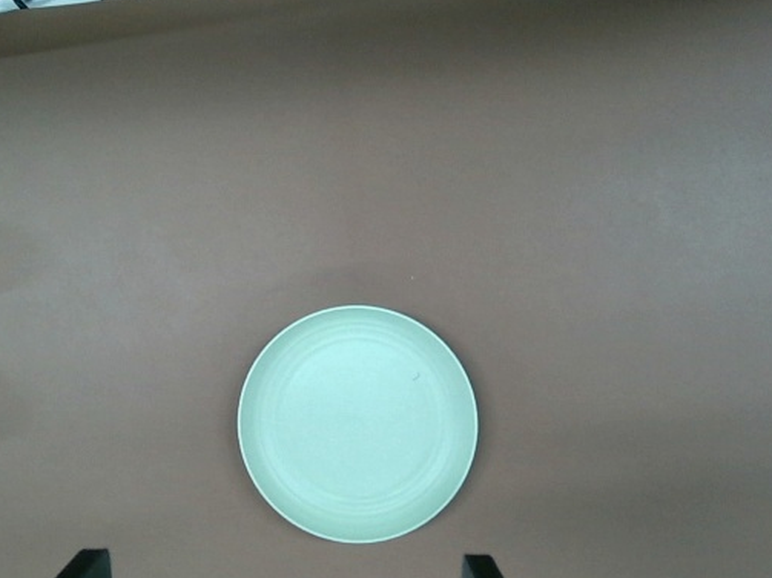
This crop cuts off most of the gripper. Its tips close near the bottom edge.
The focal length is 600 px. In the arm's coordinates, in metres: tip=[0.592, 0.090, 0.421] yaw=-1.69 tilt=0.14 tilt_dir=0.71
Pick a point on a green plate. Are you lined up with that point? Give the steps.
Green plate: at (358, 423)
Where the gripper would land: (361, 401)
Error right in the image ≈ -0.003 m
Error up in the image ≈ -0.022 m
Image right, in the arm's axes = (cos(yaw), sin(yaw)) = (cos(-1.69), sin(-1.69)) = (-0.119, -0.993)
Image up, in the arm's axes = (-sin(yaw), cos(yaw)) = (0.993, -0.119)
Move = error right · image right + error up · image up = -0.003 · (-0.119, -0.993) + (-0.022) · (0.993, -0.119) = (-0.021, 0.006) m
Goal = tip + move = (0.592, 0.090) + (-0.021, 0.006) = (0.571, 0.096) m
Length of the move = √((-0.021)² + 0.006²) = 0.022 m
Lined up (within 0.02 m)? 0.022 ≥ 0.02, so no
